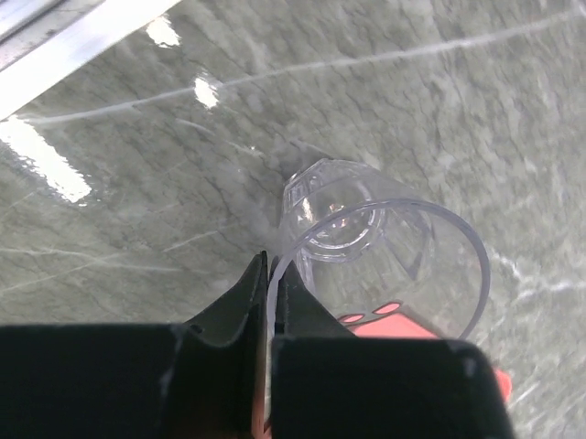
Which one's nearer, the point at (24, 224) or the point at (401, 213)? the point at (24, 224)
What's the depth to the point at (25, 105)? Roughly 154 mm from the viewpoint.
What distance separates the point at (239, 42) from the camera? The point at (239, 42) sits about 171 mm away.
Estimate the camera's range to the point at (250, 112). Estimated at 185 mm.
distance camera the point at (41, 305) It's roughly 188 mm from the lens.
What depth would a depth sensor at the camera report for the point at (66, 212)? The depth is 175 mm.
